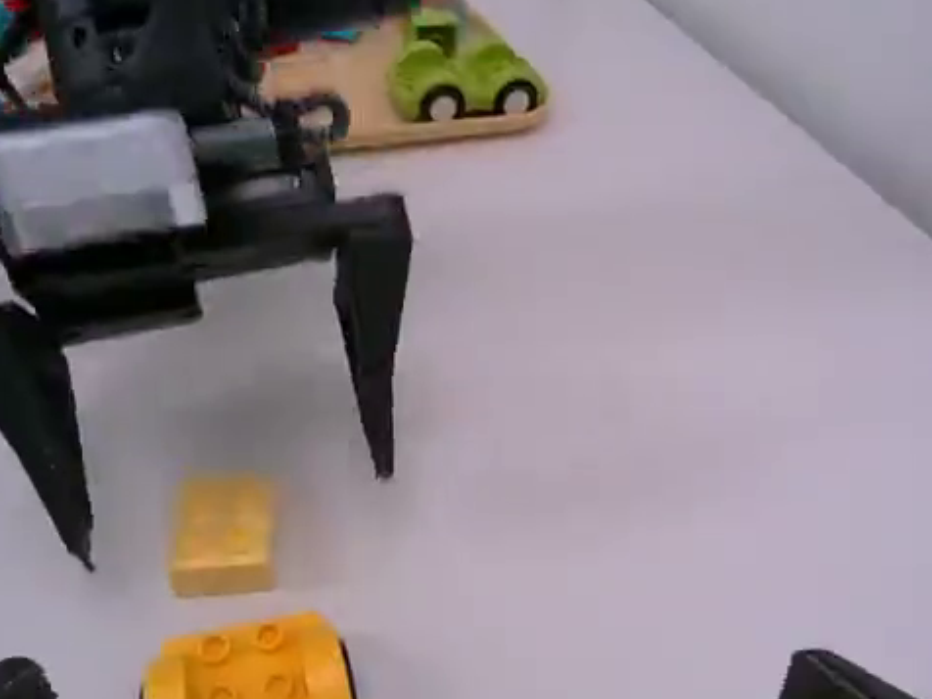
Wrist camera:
In a horizontally mirrored copy of this shot, the yellow block near (222, 555) sits on which side of the green toy car, left or right? right
Cropping steadily from the left border, which object starts losing pixels first: the green toy car or the yellow block near (222, 555)? the yellow block
Suppose the green toy car and the yellow block near (222, 555) were shifted, keeping their distances from the camera, so it looked straight through both. Which would be in front, the yellow block near (222, 555) or the green toy car? the yellow block
